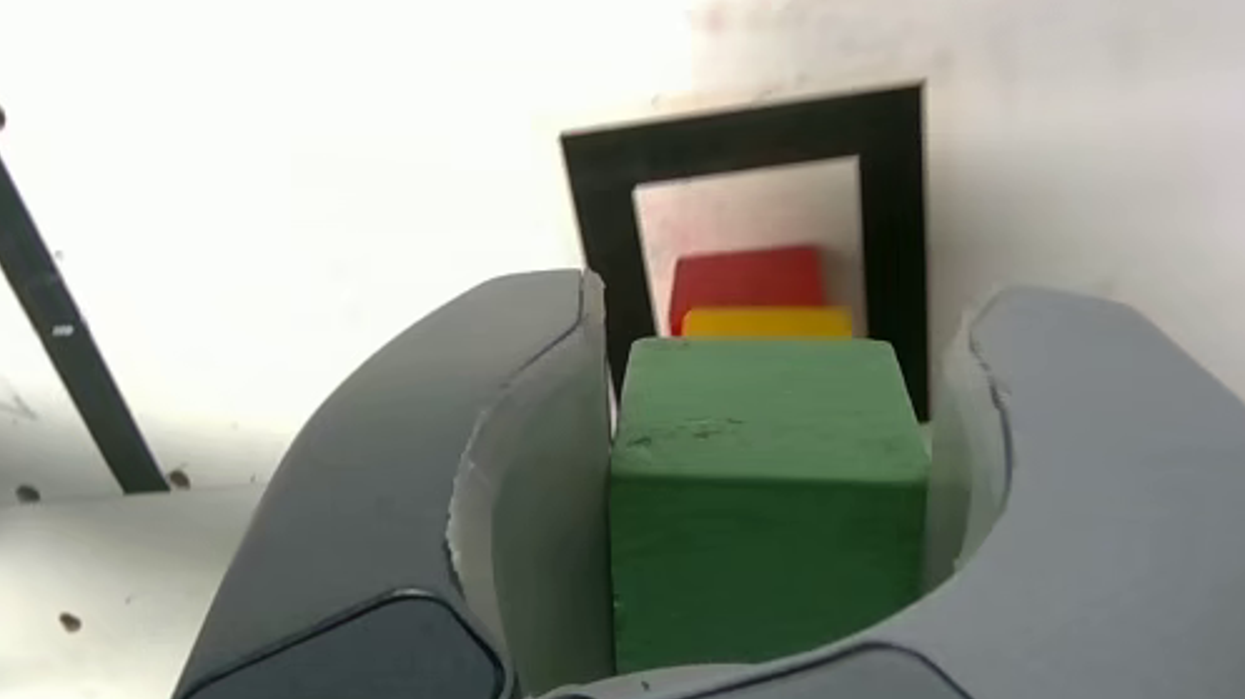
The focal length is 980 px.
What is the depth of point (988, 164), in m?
0.262
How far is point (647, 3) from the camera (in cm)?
25.1
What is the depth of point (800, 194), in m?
0.272
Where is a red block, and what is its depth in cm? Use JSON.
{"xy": [780, 276], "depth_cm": 27.2}
